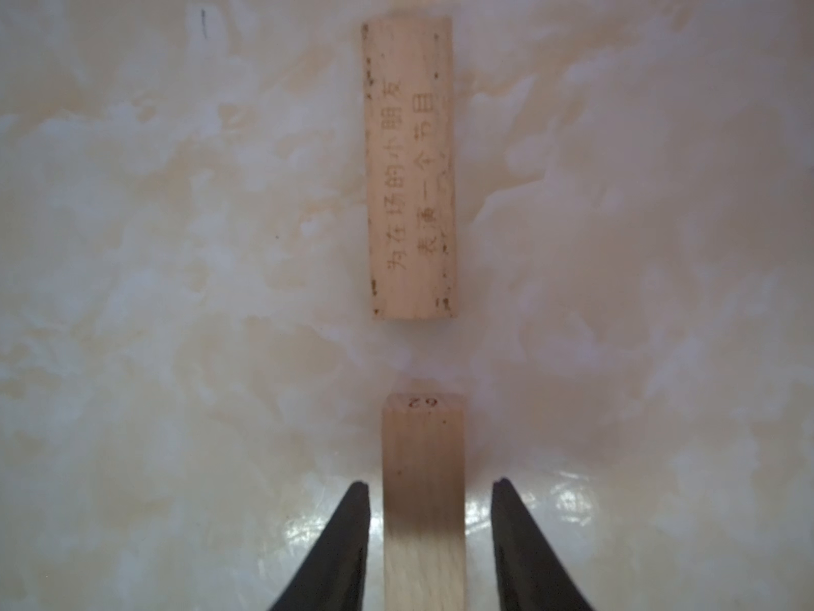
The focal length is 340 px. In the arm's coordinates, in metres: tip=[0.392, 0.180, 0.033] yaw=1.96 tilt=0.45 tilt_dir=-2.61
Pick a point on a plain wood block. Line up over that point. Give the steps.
Plain wood block: pixel (424, 440)
Going straight down, the gripper lands at: (426, 497)
Gap right in the picture ≈ -0.001 m
Gap up in the picture ≈ 0.014 m
Picture right, in the arm's axes = (cos(yaw), sin(yaw)) = (cos(1.96), sin(1.96)) = (-0.379, 0.925)
Picture up, in the arm's axes = (-sin(yaw), cos(yaw)) = (-0.925, -0.379)
Move = gap right * picture right + gap up * picture up = -0.001 * (-0.379, 0.925) + 0.014 * (-0.925, -0.379) = (-0.013, -0.006) m
New position = tip + move = (0.392, 0.180) + (-0.013, -0.006) = (0.379, 0.174) m
Length of the move = sqrt((-0.013)^2 + (-0.006)^2) = 0.014 m
Lined up before moving (within 0.02 m)? 0.014 < 0.02, so yes
